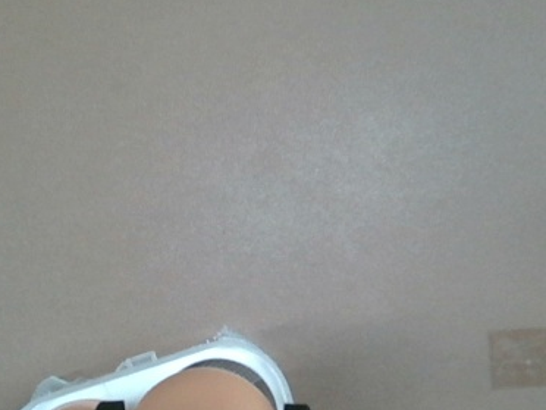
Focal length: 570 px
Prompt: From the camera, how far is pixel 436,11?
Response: 25.5 cm.

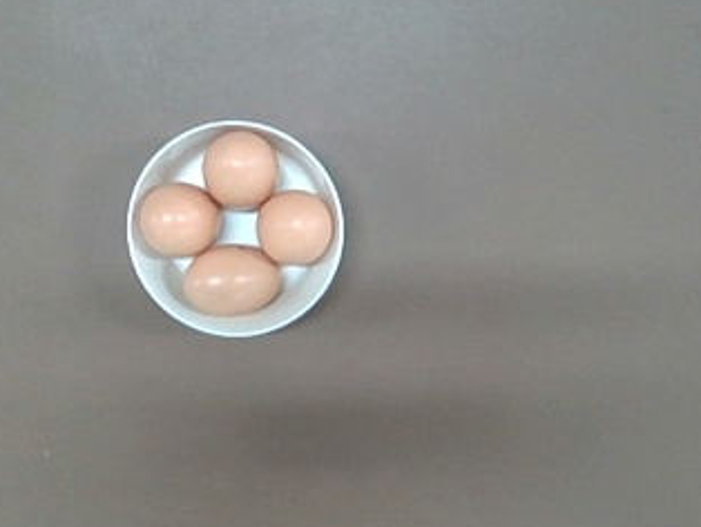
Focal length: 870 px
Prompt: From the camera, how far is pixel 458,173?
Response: 51.8 cm.

